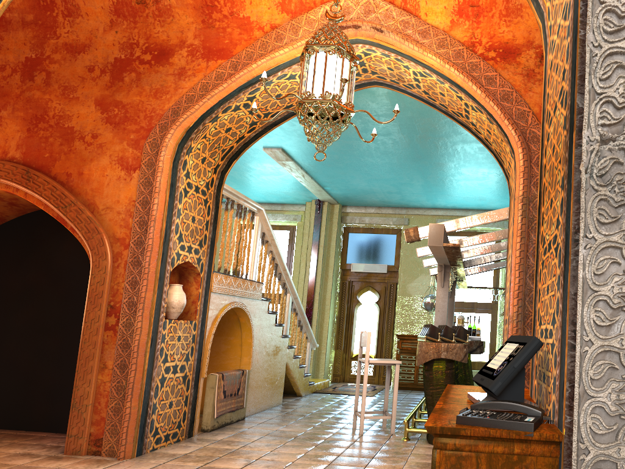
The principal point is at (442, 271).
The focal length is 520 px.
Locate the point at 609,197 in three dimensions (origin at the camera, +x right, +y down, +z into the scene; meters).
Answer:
(0.56, -0.24, 1.71)

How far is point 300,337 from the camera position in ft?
33.0

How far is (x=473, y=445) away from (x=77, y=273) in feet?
20.5

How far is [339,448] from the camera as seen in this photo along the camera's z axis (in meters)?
5.89

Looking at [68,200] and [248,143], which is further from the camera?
[248,143]

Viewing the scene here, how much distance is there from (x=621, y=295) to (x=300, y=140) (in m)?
7.98

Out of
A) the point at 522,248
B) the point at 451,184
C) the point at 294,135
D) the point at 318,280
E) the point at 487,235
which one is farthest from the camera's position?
the point at 318,280

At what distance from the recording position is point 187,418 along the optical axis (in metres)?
6.01

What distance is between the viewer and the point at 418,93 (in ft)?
20.4

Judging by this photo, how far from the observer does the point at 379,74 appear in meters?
6.17

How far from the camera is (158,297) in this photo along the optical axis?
5330mm

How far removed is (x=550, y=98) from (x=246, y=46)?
413 centimetres

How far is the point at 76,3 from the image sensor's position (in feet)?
18.1

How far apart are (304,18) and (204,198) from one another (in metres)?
2.34

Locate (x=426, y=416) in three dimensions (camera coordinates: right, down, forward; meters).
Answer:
(-0.15, 2.34, 8.40)

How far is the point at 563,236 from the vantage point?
1.96 meters

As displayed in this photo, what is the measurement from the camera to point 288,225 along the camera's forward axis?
13.5 metres

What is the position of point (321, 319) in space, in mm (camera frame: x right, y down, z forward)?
(-2795, 1163, 12626)

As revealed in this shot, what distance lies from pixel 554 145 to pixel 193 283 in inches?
202

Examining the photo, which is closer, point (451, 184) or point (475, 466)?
point (475, 466)

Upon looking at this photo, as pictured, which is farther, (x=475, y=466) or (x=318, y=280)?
(x=318, y=280)

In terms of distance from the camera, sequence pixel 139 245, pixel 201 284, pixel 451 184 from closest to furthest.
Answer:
pixel 139 245 < pixel 201 284 < pixel 451 184

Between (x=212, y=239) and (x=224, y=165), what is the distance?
92 cm
